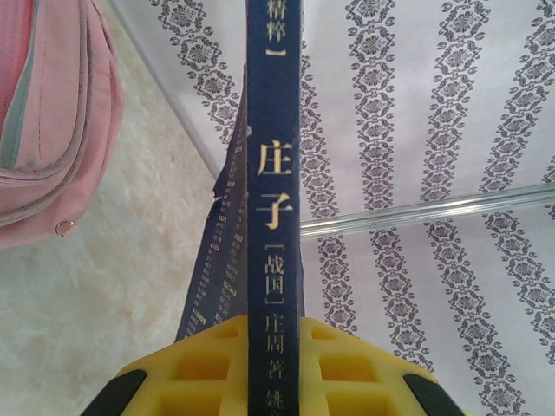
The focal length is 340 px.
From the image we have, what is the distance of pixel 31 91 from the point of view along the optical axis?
0.169 metres

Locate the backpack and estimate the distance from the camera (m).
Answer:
[43, 113], 0.179 m

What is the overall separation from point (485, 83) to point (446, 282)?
41.4 cm

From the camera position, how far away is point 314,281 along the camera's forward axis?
0.847m

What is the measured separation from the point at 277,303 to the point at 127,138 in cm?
42.8

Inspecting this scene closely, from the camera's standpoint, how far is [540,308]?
0.668 metres

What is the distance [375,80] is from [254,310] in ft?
1.979

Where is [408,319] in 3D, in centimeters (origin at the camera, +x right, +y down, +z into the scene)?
(29.4, 23.4, 73.2)

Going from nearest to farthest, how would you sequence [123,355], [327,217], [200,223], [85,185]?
1. [85,185]
2. [123,355]
3. [200,223]
4. [327,217]

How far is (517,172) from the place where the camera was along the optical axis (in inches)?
29.87

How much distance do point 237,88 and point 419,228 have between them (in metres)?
0.557

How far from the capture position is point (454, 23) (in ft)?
1.667

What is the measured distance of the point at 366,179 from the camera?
2.575 feet

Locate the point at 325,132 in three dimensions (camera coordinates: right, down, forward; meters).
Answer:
(0.106, -0.156, 0.674)

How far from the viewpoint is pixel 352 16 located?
500 millimetres

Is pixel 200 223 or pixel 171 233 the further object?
pixel 200 223

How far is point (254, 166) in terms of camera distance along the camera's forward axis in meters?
0.062

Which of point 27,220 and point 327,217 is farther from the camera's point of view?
point 327,217
